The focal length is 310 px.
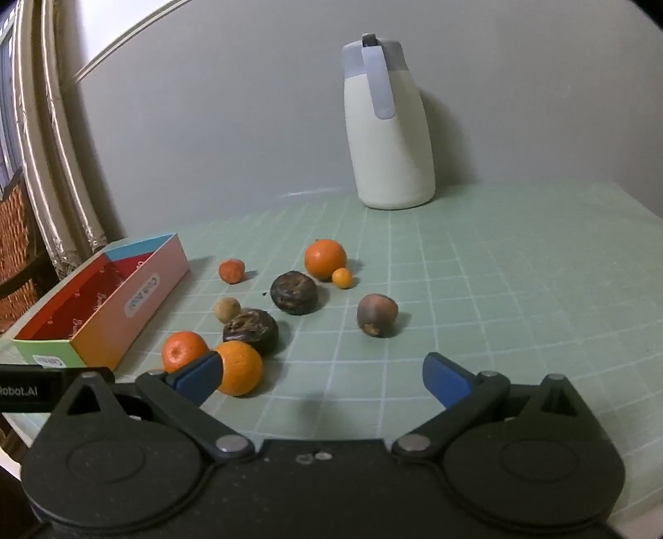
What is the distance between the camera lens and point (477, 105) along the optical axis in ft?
1.448

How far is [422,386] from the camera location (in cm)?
18.3

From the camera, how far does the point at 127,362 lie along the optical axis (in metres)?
0.262

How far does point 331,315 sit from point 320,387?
81 millimetres

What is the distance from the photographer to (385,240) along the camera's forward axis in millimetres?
376

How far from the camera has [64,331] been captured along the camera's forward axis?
0.321 meters

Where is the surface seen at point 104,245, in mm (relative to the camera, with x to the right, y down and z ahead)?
(-662, -112, 751)

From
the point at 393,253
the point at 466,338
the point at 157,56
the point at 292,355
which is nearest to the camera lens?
the point at 466,338

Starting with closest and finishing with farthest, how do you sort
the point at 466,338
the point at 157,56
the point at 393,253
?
the point at 466,338
the point at 393,253
the point at 157,56

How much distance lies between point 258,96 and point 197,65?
0.573ft

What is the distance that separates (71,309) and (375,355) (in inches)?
16.99

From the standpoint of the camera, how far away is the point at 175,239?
0.399m

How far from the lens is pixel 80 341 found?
0.701ft

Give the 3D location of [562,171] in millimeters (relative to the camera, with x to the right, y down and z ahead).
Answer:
(475, -222, 449)

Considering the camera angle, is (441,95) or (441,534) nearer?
(441,534)

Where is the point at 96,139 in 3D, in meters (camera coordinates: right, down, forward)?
(-0.663, -0.415, 0.640)

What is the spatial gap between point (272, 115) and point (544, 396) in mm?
619

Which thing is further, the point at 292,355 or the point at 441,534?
the point at 292,355

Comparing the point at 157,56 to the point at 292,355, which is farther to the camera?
the point at 157,56

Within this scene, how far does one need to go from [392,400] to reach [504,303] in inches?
5.24

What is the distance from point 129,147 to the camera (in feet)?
2.093

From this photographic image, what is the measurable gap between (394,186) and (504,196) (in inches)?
7.72

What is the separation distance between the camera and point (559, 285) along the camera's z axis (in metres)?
0.226
